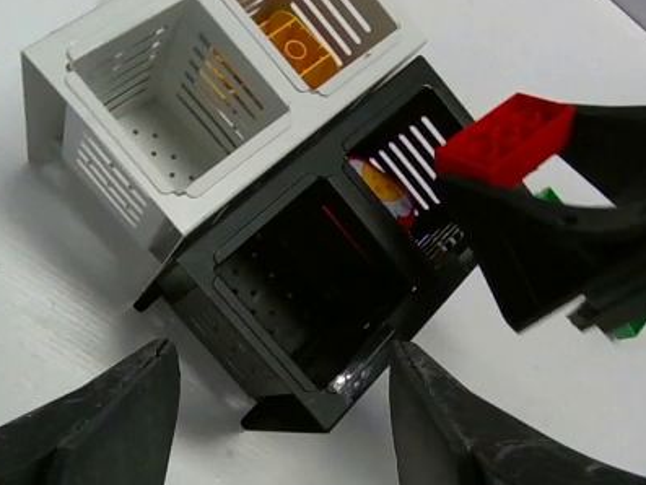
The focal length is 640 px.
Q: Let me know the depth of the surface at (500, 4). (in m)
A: 0.597 meters
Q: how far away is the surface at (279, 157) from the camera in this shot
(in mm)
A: 313 millimeters
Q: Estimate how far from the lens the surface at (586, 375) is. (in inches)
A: 20.8 inches
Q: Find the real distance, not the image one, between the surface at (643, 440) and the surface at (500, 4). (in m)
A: 0.404 meters
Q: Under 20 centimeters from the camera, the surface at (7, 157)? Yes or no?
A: no
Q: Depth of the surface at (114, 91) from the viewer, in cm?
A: 35.3 centimeters
